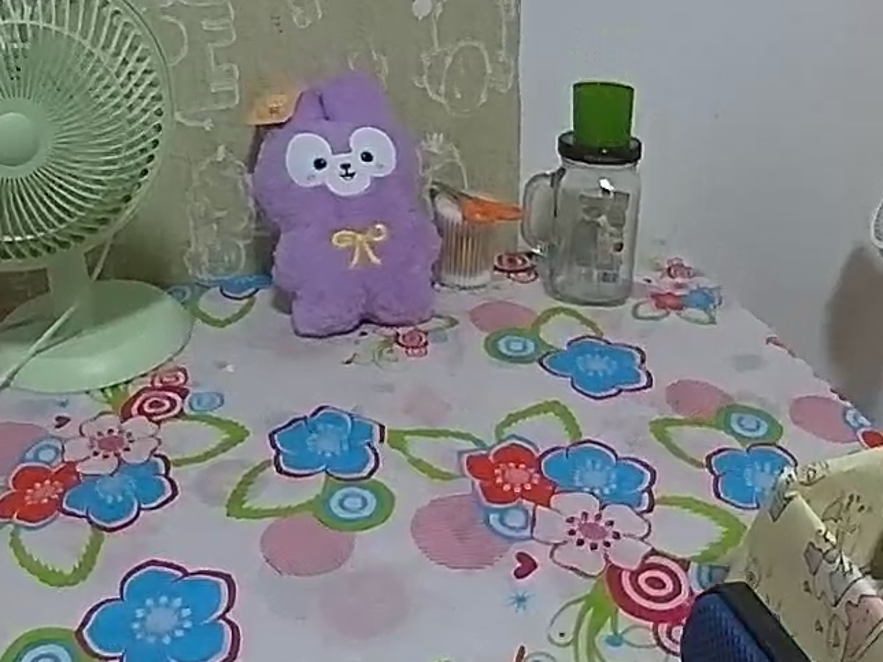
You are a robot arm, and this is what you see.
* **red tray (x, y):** not in the image
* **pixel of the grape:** not in the image
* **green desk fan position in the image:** 25,173
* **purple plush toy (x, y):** 347,228
